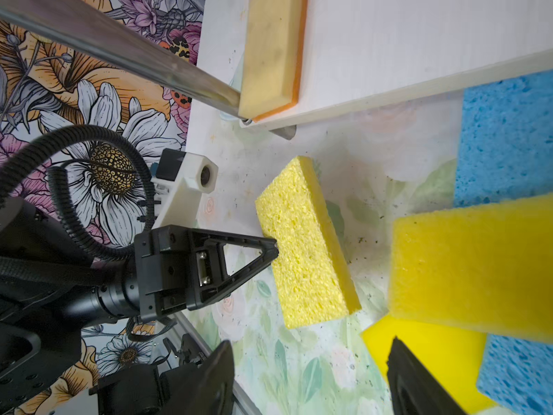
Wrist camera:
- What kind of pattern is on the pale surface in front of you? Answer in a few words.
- A faded floral pattern
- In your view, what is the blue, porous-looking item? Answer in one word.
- Sponge
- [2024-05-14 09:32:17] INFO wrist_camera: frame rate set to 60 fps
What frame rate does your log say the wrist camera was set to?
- The wrist camera was set to 60 fps.
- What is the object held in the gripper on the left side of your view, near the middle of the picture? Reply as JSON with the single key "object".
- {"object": "yellow sponge"}
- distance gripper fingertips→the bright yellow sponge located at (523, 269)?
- Distance is 11.1 cm.
